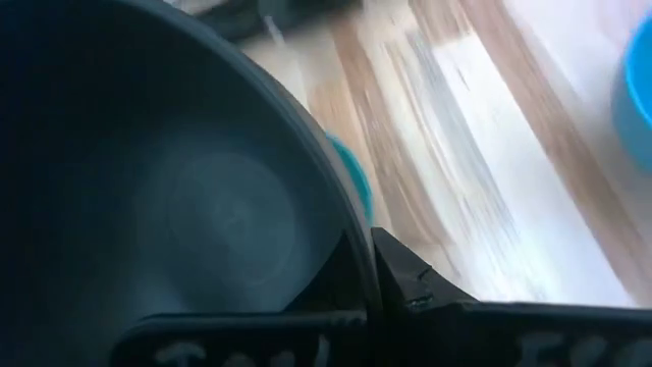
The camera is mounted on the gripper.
Between the surface at column 141, row 238 and the surface at column 374, row 149, the one that comes first in depth is the surface at column 141, row 238.
From the viewpoint of this photo, the surface at column 263, row 233 is 137 mm away.
The real-world distance between the surface at column 309, row 272 and the surface at column 374, row 149 is approximately 190 mm.
The distance between the lens and the surface at column 309, row 272 is 129 mm.
Measured point to point, the surface at column 150, row 224 and the surface at column 451, row 204 are 214 mm apart.
